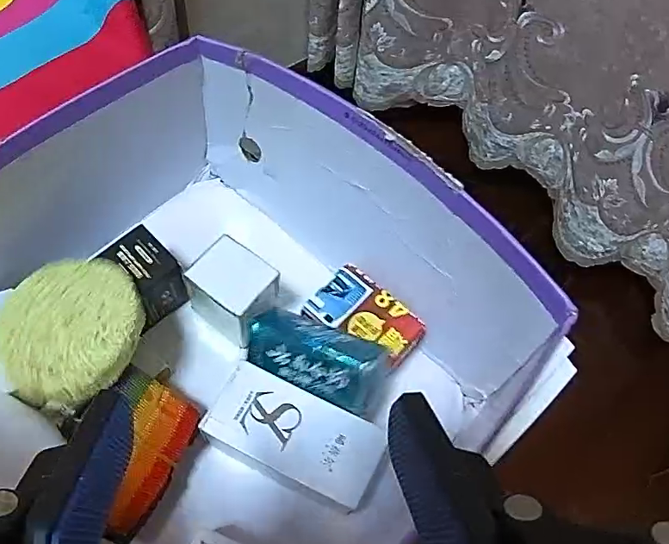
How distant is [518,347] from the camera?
0.24 m

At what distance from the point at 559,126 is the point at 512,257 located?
71.7 cm

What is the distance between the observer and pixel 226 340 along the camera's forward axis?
0.992 feet

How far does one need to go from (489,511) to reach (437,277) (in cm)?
19.3

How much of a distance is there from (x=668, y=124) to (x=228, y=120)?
0.65 meters

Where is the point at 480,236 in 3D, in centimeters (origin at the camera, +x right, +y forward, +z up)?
(6.5, 22.8, 1.5)

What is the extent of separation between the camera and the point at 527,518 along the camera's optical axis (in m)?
0.07

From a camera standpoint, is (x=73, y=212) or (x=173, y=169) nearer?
(x=73, y=212)

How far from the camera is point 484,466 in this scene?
0.292 feet

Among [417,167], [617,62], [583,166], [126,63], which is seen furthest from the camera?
[583,166]

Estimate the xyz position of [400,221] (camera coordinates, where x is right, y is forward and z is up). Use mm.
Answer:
(34, 264, 25)

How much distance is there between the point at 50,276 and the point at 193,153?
0.13m

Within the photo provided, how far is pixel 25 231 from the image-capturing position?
0.26 metres

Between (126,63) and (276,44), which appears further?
(276,44)

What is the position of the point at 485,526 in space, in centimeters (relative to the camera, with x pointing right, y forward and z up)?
(2.5, 7.5, -4.0)

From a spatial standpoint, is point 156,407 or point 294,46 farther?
point 294,46

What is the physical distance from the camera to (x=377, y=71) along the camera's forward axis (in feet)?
3.15

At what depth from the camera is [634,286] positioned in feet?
3.12

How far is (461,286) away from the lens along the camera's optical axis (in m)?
0.26

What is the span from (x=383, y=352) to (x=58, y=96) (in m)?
0.23

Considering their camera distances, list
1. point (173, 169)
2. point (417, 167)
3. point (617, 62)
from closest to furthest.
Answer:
1. point (417, 167)
2. point (173, 169)
3. point (617, 62)

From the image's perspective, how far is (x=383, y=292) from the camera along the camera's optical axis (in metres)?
0.30

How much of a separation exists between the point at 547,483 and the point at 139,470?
727 mm
